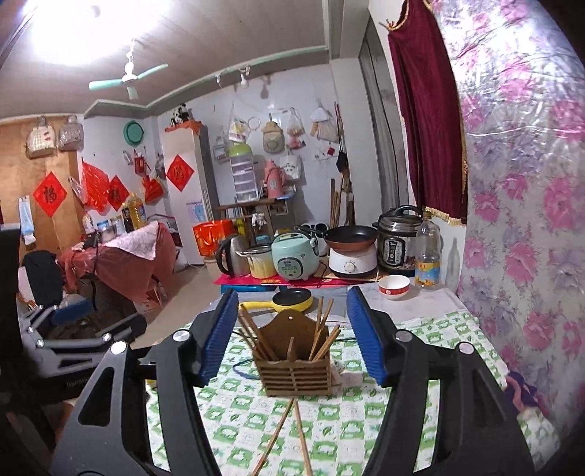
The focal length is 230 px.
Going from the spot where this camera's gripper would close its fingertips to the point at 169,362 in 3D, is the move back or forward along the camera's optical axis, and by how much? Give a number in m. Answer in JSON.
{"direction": "back", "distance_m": 0.069}

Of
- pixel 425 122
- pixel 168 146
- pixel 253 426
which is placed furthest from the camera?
pixel 168 146

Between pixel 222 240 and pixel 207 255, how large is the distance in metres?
0.274

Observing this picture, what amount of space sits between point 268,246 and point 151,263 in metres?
1.200

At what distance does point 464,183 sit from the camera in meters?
0.542

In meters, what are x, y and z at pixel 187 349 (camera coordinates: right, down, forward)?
(-0.039, 0.043, 0.070)

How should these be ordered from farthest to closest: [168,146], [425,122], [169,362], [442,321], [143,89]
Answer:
[168,146] > [143,89] > [425,122] > [442,321] > [169,362]

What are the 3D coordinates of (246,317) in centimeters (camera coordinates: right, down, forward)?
(-8.9, 15.8, 40.3)

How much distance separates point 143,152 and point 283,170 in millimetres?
2041

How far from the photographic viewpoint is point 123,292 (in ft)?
4.308

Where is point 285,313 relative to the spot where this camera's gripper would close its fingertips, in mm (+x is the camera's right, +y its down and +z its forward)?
(-16, 116, 286)

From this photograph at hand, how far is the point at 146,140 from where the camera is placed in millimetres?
2501

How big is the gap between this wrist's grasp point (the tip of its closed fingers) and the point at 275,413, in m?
0.395

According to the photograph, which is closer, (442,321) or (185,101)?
(442,321)

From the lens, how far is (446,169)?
0.700 meters

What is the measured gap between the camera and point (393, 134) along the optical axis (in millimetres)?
2043

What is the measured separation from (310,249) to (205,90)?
252.1cm

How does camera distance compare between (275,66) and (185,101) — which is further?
(185,101)

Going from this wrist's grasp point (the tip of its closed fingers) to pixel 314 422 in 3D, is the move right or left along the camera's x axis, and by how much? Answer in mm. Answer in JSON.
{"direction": "right", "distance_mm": 41}

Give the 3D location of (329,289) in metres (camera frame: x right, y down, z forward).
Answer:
(0.156, 0.233, 0.931)

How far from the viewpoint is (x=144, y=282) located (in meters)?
1.562

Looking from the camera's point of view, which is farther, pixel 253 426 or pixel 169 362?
pixel 253 426

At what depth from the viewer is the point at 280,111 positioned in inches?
89.97

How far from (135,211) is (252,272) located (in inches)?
51.07

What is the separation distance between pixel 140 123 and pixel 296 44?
2329 millimetres

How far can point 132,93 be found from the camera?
1074 millimetres

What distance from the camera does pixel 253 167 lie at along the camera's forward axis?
7.194 ft
